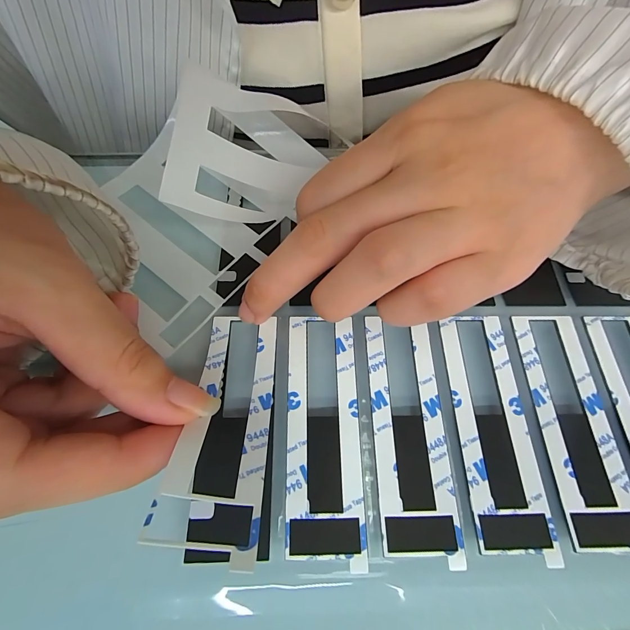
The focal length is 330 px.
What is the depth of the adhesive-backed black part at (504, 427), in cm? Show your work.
Edges: (458, 317), (521, 553)
Real size ≈ 9.4 cm
Apparent size = sqrt((521 - 458)^2 + (553 - 317)^2) = 244 px
Distance from the camera = focal length * real size / apparent size = 330 * 9.4 / 244 = 12.7 cm
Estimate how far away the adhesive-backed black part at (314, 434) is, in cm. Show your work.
Edges: (325, 321), (325, 558)
Real size ≈ 9.1 cm
Apparent size = 558 - 321 = 237 px
Distance from the camera = focal length * real size / apparent size = 330 * 9.1 / 237 = 12.7 cm
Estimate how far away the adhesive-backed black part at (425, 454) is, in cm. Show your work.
Edges: (423, 324), (452, 571)
Real size ≈ 9.4 cm
Apparent size = sqrt((452 - 423)^2 + (571 - 324)^2) = 249 px
Distance from the camera = focal length * real size / apparent size = 330 * 9.4 / 249 = 12.5 cm
